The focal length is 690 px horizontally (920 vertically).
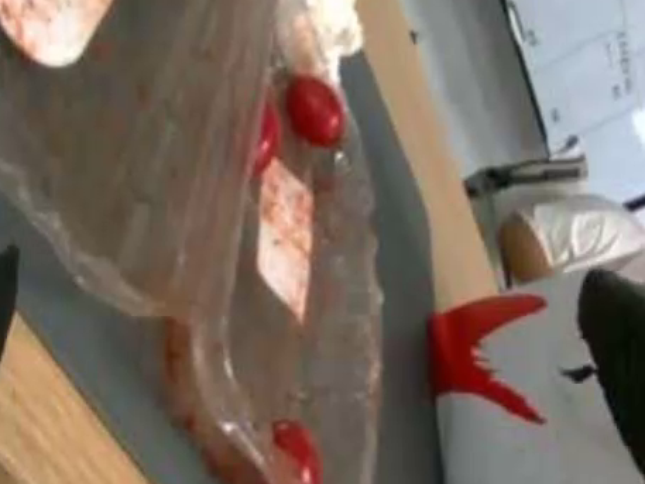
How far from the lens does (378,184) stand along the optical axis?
476 millimetres

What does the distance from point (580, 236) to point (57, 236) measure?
216.1 cm

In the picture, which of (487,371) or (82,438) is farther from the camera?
(487,371)

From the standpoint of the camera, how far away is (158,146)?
210 millimetres

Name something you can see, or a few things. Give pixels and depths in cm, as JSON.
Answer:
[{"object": "tray", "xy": [131, 127], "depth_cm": 20.3}]

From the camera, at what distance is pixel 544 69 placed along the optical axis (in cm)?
320.8

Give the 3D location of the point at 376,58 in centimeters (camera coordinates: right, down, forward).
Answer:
(4.2, -11.2, 57.7)

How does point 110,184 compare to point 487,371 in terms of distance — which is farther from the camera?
point 487,371

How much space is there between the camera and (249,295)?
0.763ft

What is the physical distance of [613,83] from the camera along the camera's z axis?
10.612ft

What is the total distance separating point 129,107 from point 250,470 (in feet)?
0.297

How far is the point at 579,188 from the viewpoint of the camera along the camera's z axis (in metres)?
2.322

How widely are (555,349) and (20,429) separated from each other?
0.345 meters

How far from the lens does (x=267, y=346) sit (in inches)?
9.36

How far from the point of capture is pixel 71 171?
17.4cm

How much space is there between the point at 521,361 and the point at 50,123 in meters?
0.334

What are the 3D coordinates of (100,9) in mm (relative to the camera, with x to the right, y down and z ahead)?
(-66, -52, 199)
